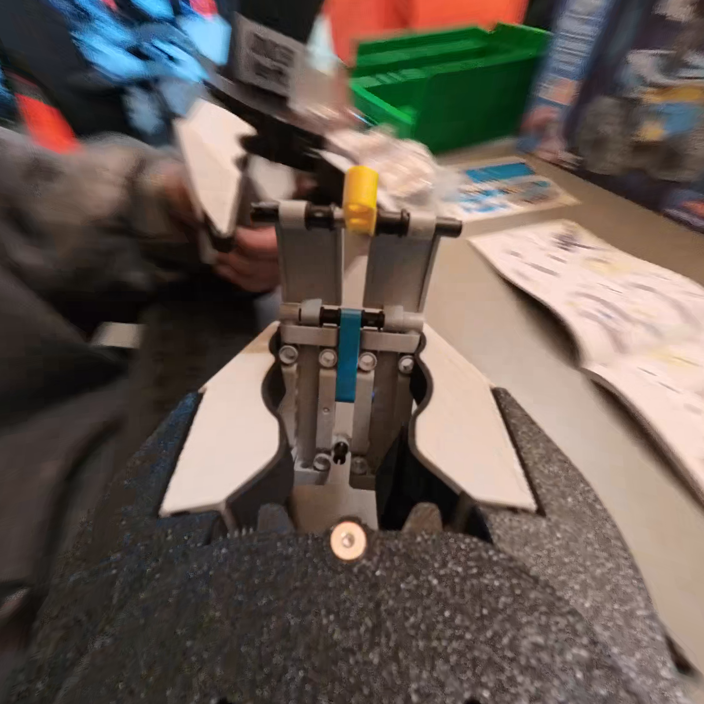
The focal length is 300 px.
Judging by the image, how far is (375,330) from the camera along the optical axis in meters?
0.11

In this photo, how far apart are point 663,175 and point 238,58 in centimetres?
44.1

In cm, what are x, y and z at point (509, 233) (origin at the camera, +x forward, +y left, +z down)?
(33.4, -17.8, -13.5)

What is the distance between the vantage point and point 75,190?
220 millimetres

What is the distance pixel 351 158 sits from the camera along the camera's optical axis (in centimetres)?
19.0

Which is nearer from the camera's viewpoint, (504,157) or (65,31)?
(504,157)

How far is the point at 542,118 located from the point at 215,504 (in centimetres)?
57.8

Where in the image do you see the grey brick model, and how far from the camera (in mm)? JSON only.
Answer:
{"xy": [346, 381], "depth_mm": 107}

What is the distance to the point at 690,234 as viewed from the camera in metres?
0.32

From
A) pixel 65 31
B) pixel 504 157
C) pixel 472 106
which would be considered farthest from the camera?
pixel 65 31

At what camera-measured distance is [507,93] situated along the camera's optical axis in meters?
0.42

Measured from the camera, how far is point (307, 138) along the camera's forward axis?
173 mm

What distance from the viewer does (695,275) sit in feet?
0.94

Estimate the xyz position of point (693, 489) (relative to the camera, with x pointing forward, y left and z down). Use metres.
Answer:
(0.178, -0.206, 0.083)

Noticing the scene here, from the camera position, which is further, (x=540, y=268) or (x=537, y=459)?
(x=540, y=268)

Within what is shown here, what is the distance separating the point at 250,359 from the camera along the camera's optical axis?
0.10m

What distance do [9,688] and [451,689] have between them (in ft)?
0.68

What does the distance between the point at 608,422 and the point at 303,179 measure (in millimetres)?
263
